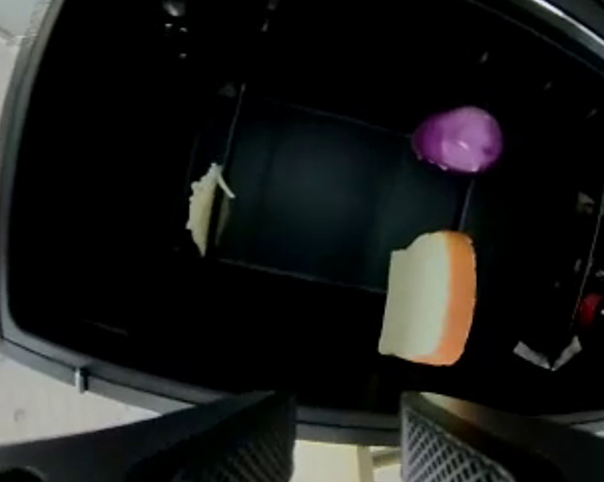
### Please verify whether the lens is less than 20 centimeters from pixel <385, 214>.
No.

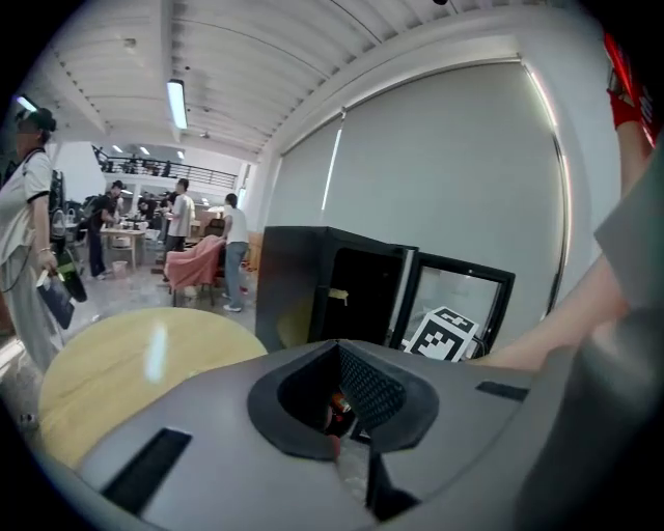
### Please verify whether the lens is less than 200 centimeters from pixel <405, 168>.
Yes.

